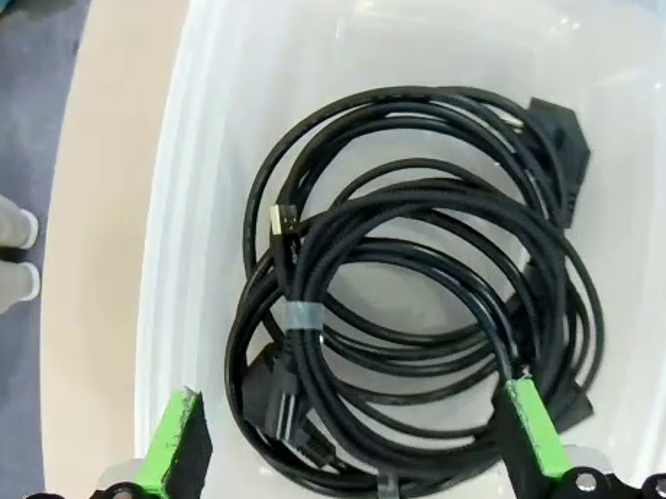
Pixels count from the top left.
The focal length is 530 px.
the spot at x=491, y=316 depth (cm)	22.2
farther from camera (the spot at x=65, y=281 vs the spot at x=495, y=135)	spot at x=65, y=281
the spot at x=340, y=90 to the spot at x=294, y=74 dist (cm)	2.6
the spot at x=294, y=74 z distance from camera (cm)	27.3
the spot at x=135, y=60 camera distance (cm)	28.2
the spot at x=177, y=307 ↔ the spot at x=495, y=135 distance (cm)	16.1
